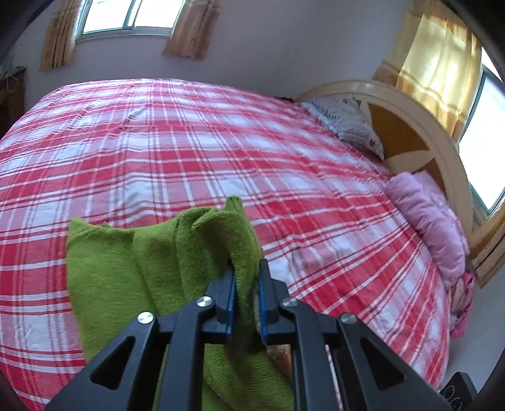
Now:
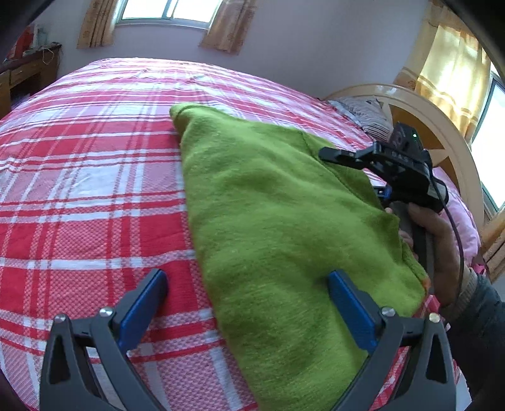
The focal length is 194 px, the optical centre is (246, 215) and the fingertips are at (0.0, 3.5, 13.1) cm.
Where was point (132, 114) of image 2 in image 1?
[47, 225]
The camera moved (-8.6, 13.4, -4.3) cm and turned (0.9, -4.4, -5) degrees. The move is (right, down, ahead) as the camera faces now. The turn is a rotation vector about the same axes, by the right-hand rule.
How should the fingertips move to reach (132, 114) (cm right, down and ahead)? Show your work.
Match in image 1: (47, 225)
Lens distortion: too large to triangulate
Depth by eye ≈ 20.5 cm
Right of the camera ≈ -15.7 cm
Down from the camera ≈ -13.7 cm
Offset = (right, down, depth) − fingertips = (-15.7, -13.7, 20.5) − (0.0, 3.5, 13.1) = (-15.7, -17.2, 7.4) cm
Between the fingers? no
